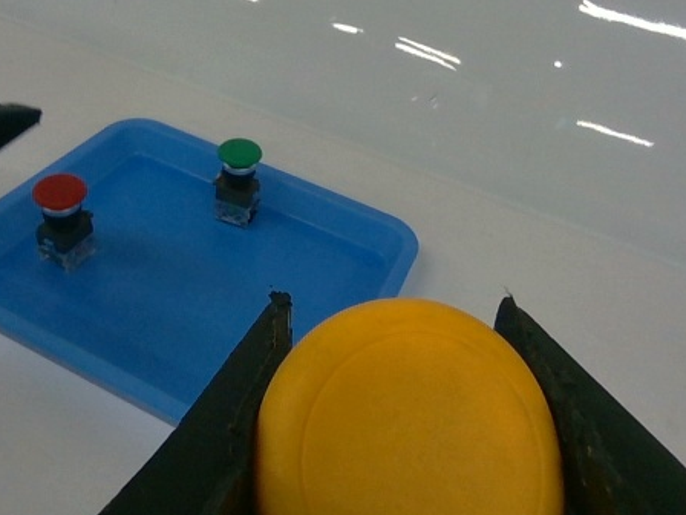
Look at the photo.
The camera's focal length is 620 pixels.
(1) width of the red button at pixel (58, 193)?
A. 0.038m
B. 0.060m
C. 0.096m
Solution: A
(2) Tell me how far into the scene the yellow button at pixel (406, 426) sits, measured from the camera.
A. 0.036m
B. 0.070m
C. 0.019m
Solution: B
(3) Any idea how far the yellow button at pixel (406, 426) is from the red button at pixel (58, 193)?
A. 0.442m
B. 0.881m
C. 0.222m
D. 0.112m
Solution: A
